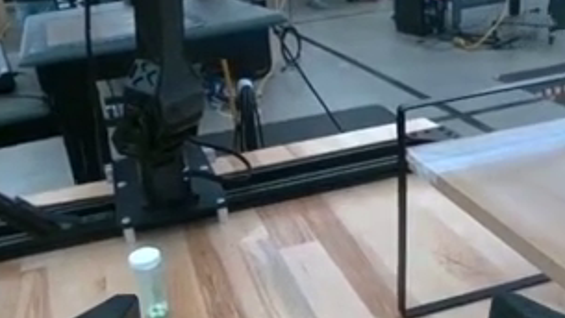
the spot at (26,82) camera range (centimeters): 114.3
the spot at (56,228) distance to camera (centimeters): 66.6
the spot at (275,278) compared to the spot at (521,47), nearer: spot at (275,278)
lens-to-spot at (425,19) distance (centimeters): 504.2
